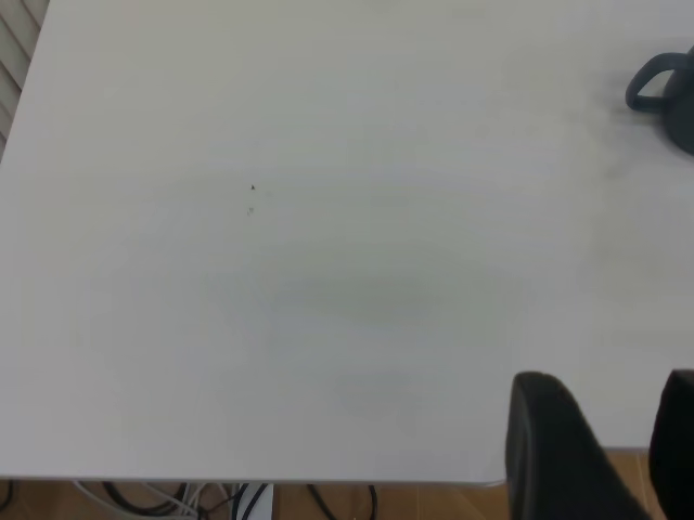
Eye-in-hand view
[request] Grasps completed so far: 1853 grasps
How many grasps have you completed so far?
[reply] I have completed 1853 grasps so far.
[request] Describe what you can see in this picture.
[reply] I see a mostly empty white tabletop with part of a dark mug at the right edge, two black gripper fingers at the lower right, and some cables on a brown floor below.
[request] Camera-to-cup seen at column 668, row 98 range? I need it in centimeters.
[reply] 56.0 cm
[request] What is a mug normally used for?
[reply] It is used for drinking hot drinks such as coffee or tea.
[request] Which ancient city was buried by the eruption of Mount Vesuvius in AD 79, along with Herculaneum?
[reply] Pompeii
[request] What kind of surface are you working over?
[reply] A white tabletop
